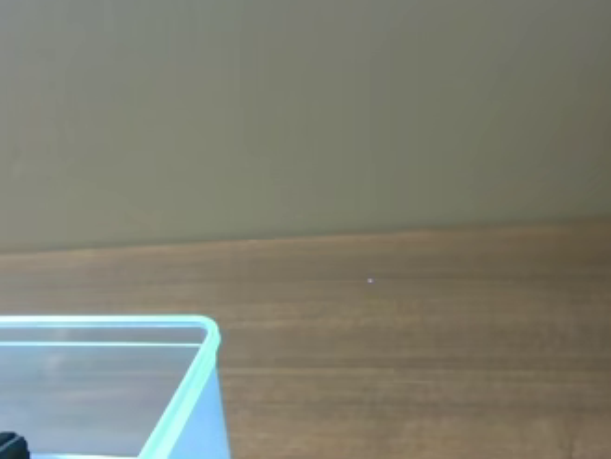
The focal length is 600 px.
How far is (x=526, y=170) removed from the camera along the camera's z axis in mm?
587

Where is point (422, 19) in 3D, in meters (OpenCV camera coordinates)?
(0.107, -0.190, 0.545)

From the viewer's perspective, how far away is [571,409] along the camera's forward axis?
1.175 feet

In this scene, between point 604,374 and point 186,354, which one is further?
point 604,374

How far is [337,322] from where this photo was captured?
1.598 feet

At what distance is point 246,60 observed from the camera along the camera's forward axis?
59.2 cm

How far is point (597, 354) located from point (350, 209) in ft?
0.987

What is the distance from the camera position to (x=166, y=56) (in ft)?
1.981

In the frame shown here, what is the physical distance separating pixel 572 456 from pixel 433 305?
7.17 inches

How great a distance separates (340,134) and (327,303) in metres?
0.184

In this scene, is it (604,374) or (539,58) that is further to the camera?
(539,58)

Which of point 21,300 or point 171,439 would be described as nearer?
point 171,439

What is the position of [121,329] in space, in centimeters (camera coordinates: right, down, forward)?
(-10.1, 5.5, 33.4)

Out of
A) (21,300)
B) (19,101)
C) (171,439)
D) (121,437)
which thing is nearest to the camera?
(171,439)

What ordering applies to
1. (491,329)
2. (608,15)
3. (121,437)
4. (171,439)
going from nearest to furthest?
1. (171,439)
2. (121,437)
3. (491,329)
4. (608,15)

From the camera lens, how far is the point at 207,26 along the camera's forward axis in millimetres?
584

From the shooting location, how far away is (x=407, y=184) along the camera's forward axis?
615 millimetres

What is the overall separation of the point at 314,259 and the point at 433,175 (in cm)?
14.7

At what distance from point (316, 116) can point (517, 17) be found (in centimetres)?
20.5

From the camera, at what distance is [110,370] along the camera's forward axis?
1.139 feet

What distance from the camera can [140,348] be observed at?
33.3 cm

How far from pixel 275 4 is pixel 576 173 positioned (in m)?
0.331

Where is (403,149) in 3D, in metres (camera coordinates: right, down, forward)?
(0.099, -0.079, 0.601)
